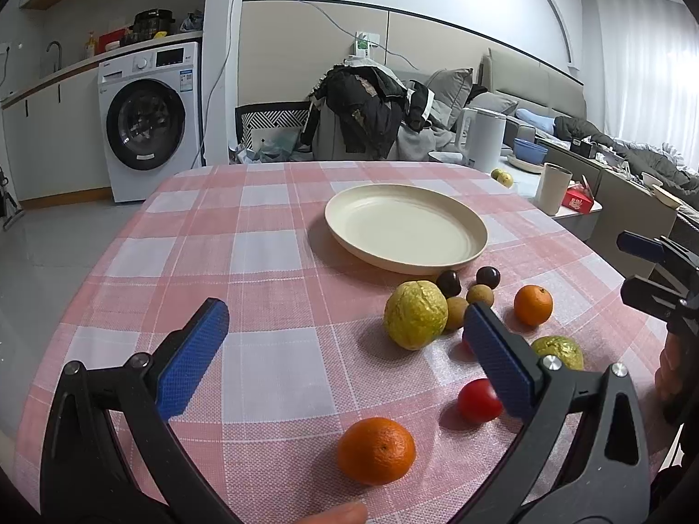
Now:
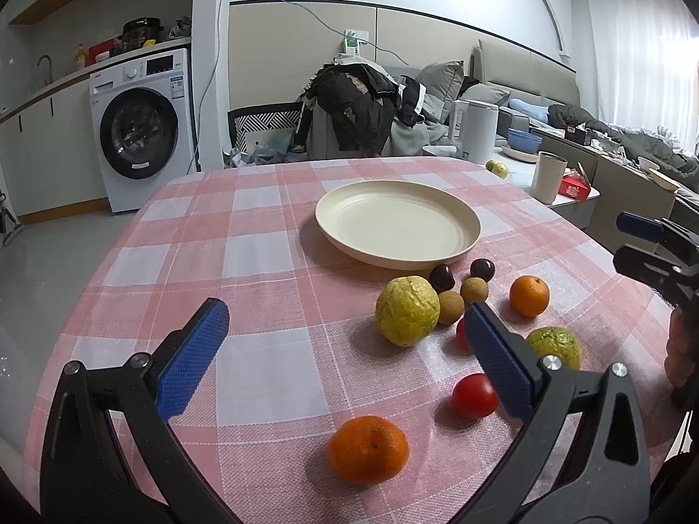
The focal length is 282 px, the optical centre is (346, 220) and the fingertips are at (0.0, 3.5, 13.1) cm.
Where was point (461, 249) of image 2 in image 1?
[468, 256]
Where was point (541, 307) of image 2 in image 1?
[544, 316]
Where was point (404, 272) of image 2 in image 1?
[413, 277]
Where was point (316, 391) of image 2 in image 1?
[323, 391]
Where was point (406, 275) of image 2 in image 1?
[416, 279]
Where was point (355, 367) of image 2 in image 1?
[363, 368]
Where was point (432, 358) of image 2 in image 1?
[438, 363]
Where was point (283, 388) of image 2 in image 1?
[290, 387]
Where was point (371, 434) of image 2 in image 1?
[381, 435]
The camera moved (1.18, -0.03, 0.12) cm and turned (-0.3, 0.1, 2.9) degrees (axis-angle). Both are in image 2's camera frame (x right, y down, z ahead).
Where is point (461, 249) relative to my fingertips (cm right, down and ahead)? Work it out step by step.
In image 1: (468, 256)
Lens distortion: small
With the camera's turn undone = (468, 256) rotated by (0.3, -0.1, -2.9) degrees = (469, 248)
Shift in x = 469 - 461 = 8 px, too small to triangulate
Depth by eye ≈ 34.5 cm
Right of the camera ≈ 15.0 cm
Down from the camera ≈ 3.7 cm
From the fingertips = (right, down, depth) - fingertips = (15.0, 3.7, 34.5) - (0.0, 3.5, 13.1) = (15.0, 0.2, 21.4) cm
If I closed now, would that point be between the fingertips? no
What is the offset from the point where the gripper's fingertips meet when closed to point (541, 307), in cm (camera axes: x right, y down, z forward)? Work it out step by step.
In image 1: (544, 316)
Lens distortion: too large to triangulate
Depth by eye ≈ 22.8 cm
Right of the camera ≈ 20.1 cm
Down from the camera ≈ 8.9 cm
From the fingertips = (right, down, depth) - fingertips = (20.1, 8.9, 22.8) - (0.0, 3.5, 13.1) = (20.1, 5.4, 9.7) cm
If I closed now, would that point be between the fingertips? no
